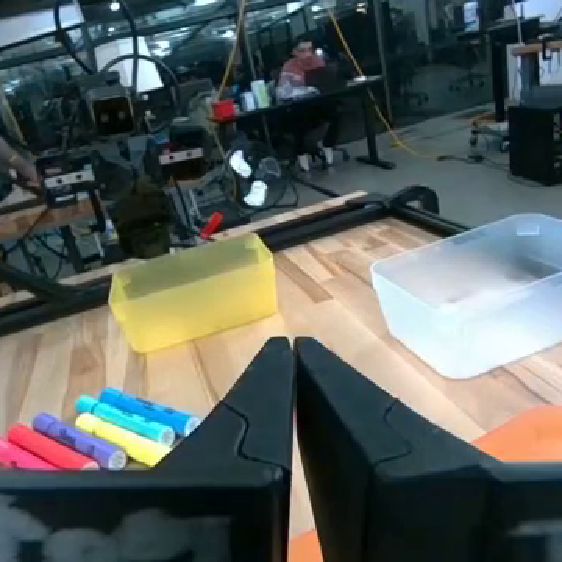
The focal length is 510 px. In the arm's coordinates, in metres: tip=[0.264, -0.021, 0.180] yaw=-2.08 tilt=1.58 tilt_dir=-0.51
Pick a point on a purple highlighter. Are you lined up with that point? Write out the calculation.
Purple highlighter: pixel (61, 431)
Where the gripper would land if lowered straight down: below the image
Offset right in the image ≈ -0.219 m
Offset up in the image ≈ 0.258 m
Image right, in the arm's axes = (cos(yaw), sin(yaw)) = (cos(-2.08), sin(-2.08)) = (-0.487, -0.873)
Image up, in the arm's axes = (-sin(yaw), cos(yaw)) = (0.873, -0.487)
Move = offset right × image right + offset up × image up = -0.219 × (-0.487, -0.873) + 0.258 × (0.873, -0.487) = (0.332, 0.066) m
New position = tip + move = (0.264, -0.021) + (0.332, 0.066) = (0.596, 0.045) m
Length of the move = √(0.332² + 0.066²) = 0.338 m
Lined up (within 0.02 m)? 0.338 ≥ 0.02, so no
